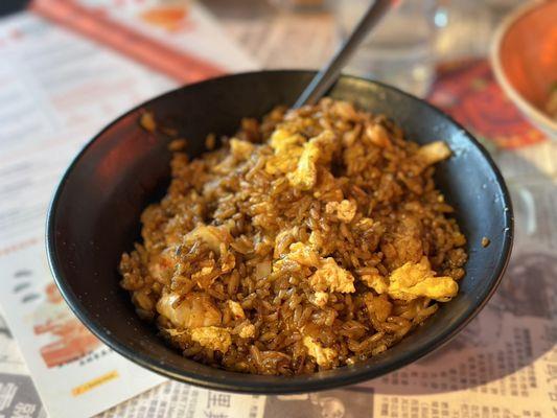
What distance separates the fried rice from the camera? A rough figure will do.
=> It's about 32cm away.
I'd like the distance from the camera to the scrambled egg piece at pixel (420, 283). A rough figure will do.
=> I'd estimate 32cm.
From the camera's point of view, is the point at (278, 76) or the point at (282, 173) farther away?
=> The farther one is the point at (278, 76).
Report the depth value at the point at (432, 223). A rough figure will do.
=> Around 35cm.
